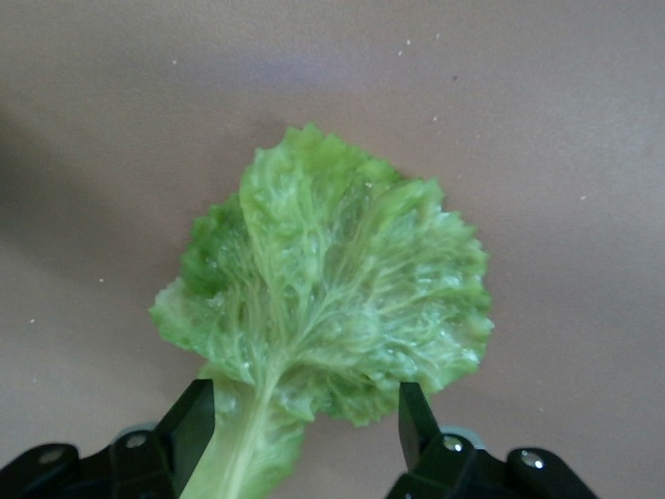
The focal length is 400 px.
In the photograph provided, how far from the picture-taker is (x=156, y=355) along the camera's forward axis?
0.181 m

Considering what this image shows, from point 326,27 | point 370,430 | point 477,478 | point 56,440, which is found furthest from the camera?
point 56,440

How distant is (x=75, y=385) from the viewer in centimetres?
19.2

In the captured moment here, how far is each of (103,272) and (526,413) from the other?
0.190 meters

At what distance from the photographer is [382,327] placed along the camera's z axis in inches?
5.61

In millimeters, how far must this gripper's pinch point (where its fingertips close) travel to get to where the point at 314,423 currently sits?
28

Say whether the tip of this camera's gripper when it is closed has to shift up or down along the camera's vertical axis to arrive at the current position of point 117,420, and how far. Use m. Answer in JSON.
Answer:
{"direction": "down", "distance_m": 0.024}

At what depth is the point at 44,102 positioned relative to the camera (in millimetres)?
151

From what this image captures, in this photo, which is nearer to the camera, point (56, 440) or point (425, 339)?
point (425, 339)

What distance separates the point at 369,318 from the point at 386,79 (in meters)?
0.082

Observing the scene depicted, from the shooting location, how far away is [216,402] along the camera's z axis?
151mm

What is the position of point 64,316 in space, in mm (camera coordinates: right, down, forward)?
(-122, 30, 180)

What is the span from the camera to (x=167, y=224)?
0.527 ft

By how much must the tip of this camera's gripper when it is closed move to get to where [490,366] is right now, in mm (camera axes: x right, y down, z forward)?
(75, -12, 0)

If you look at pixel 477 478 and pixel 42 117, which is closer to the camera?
pixel 477 478

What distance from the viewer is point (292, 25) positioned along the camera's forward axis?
0.437ft

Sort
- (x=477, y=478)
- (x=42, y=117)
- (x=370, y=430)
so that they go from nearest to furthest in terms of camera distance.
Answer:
1. (x=477, y=478)
2. (x=42, y=117)
3. (x=370, y=430)

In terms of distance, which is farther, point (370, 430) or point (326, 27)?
point (370, 430)

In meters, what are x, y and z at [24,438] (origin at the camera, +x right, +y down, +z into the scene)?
(-0.161, 0.097, 0.207)

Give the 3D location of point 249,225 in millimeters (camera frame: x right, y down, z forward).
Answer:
(-27, -8, 130)

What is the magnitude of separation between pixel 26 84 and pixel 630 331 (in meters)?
0.247

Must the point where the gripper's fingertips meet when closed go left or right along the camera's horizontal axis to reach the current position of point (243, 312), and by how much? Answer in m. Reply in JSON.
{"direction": "left", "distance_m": 0.022}

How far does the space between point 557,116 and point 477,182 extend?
33 mm

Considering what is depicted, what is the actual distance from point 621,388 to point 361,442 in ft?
0.365

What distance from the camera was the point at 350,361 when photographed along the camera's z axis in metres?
0.144

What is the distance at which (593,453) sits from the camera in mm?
172

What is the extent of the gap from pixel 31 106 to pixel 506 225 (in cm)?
18.4
